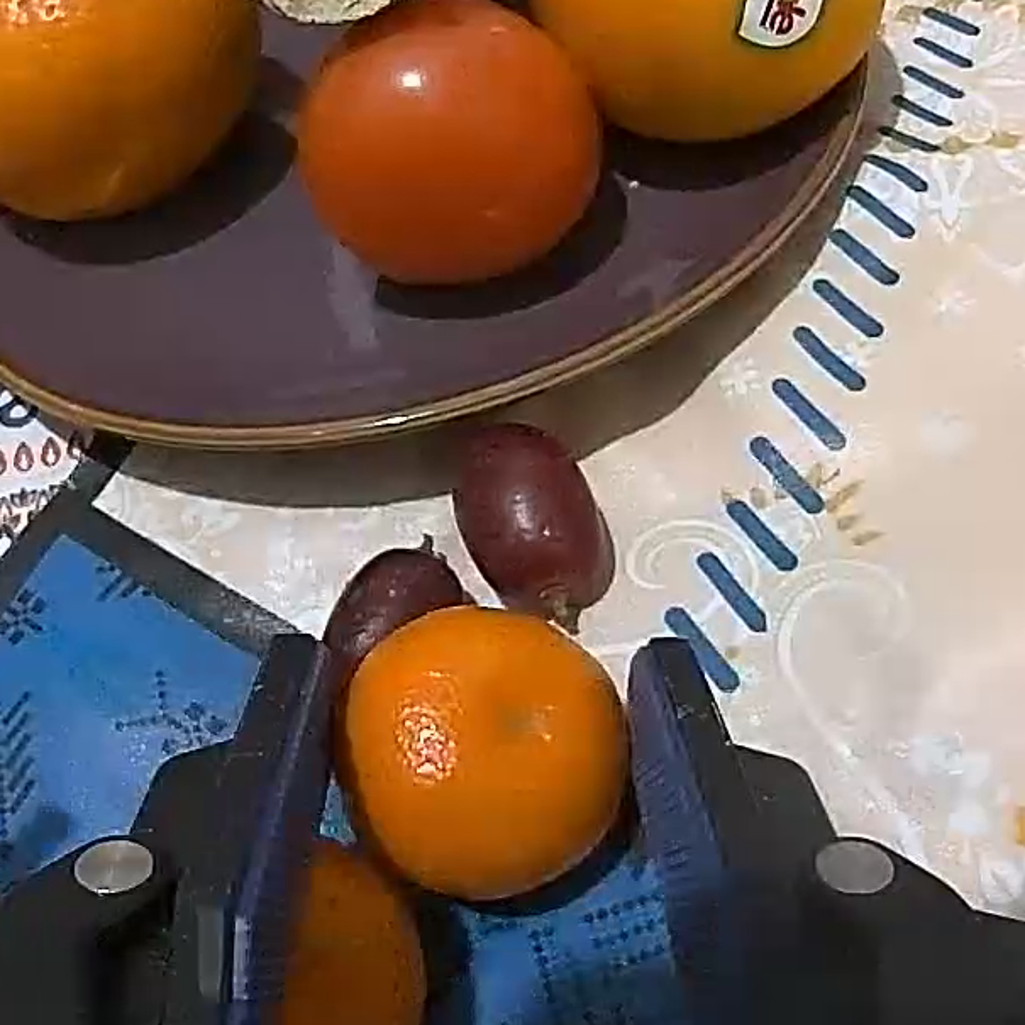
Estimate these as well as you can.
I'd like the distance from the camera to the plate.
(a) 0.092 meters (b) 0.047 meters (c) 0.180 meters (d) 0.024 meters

c

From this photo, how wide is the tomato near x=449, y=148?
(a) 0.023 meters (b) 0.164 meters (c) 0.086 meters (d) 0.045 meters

d

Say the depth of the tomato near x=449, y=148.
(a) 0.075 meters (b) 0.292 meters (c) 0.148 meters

c

